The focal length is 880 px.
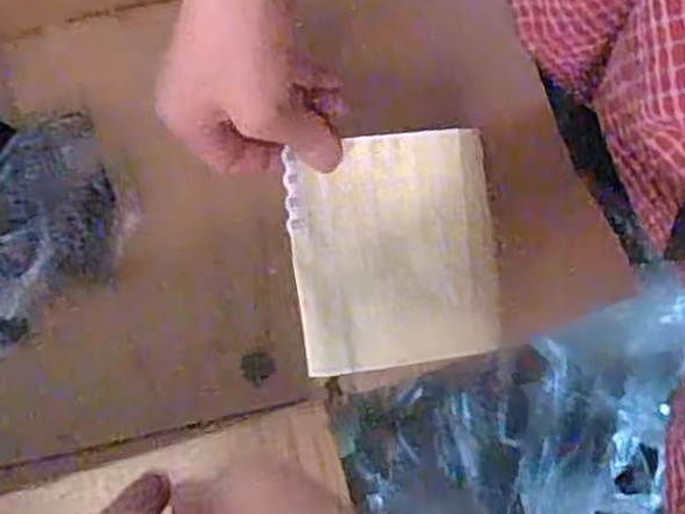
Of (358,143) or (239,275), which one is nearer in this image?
(358,143)

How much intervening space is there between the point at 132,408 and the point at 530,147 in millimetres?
389

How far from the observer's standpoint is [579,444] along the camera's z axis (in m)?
0.637

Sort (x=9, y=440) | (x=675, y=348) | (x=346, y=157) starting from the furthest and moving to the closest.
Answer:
(x=9, y=440) > (x=675, y=348) > (x=346, y=157)

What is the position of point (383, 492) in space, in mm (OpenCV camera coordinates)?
(32, 180, 674)

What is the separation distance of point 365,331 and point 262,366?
275 millimetres

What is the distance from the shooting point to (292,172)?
455mm

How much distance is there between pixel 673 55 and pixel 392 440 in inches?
16.16

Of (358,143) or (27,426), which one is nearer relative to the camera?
(358,143)

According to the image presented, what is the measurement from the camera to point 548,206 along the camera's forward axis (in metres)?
0.519

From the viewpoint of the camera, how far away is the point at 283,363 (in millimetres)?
724

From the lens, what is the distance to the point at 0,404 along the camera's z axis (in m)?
0.701

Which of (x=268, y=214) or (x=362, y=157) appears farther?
(x=268, y=214)

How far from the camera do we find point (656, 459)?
607mm

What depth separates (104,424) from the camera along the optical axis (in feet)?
2.333

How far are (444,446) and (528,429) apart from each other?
0.219ft

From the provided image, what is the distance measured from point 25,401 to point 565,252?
438 mm

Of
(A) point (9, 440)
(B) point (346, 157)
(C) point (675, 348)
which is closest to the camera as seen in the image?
(B) point (346, 157)

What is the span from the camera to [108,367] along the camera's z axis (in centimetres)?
71.7

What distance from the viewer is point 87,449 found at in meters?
0.706

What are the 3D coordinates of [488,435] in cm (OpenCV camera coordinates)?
(11.1, 13.6, 66.8)

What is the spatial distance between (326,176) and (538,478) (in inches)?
12.43

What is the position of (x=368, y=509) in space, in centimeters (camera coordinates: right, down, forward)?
(2.0, 19.2, 66.8)
